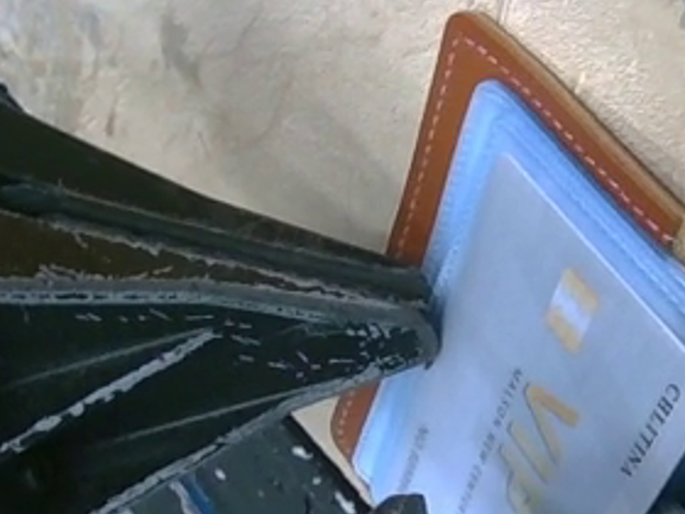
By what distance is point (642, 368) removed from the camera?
12.8cm

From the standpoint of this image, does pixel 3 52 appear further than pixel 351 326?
Yes

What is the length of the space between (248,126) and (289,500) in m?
0.096

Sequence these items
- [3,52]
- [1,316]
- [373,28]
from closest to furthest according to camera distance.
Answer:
[1,316] < [373,28] < [3,52]

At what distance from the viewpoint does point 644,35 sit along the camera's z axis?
0.429 feet

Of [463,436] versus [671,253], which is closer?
[671,253]

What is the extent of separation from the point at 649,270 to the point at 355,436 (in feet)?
0.325

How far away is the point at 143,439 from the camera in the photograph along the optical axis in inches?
6.90

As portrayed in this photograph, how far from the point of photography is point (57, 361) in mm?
160

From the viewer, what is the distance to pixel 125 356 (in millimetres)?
159

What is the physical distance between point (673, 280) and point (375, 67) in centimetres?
8.1

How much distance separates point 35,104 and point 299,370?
0.232 meters

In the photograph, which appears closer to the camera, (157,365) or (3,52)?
(157,365)

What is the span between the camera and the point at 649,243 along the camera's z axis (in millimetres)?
130

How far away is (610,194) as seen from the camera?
0.136 m

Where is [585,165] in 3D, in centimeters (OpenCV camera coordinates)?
(3.5, -1.3, 13.9)

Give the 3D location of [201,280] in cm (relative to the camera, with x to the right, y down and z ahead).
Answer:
(-2.0, 0.4, 15.0)

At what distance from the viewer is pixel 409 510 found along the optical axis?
13.3 centimetres

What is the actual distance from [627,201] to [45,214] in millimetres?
84

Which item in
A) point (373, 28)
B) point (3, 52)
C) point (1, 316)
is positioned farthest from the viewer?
point (3, 52)

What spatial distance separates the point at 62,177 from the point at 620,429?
0.089 metres

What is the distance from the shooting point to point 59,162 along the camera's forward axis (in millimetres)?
156

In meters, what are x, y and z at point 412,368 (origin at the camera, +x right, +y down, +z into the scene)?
(0.012, 0.020, 0.171)
